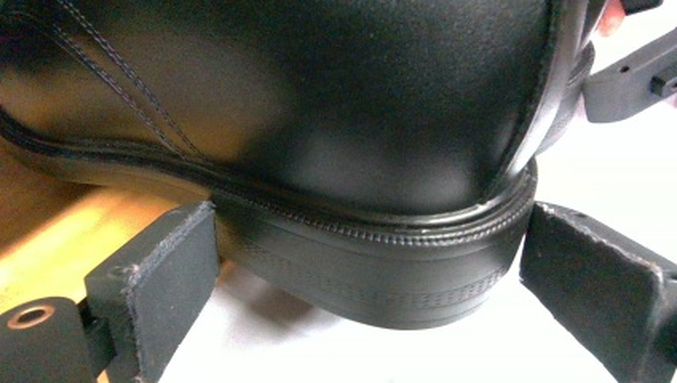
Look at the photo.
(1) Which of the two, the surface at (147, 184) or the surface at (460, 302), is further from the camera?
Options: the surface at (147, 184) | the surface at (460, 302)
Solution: the surface at (147, 184)
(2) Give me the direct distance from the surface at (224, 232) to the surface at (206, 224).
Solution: 0.9 cm
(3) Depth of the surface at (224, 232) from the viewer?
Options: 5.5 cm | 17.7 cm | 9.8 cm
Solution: 9.8 cm
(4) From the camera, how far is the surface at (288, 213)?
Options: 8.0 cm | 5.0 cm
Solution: 8.0 cm
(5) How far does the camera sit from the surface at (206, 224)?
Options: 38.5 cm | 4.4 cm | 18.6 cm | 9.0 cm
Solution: 9.0 cm
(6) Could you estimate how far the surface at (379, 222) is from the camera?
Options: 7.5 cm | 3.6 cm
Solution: 7.5 cm
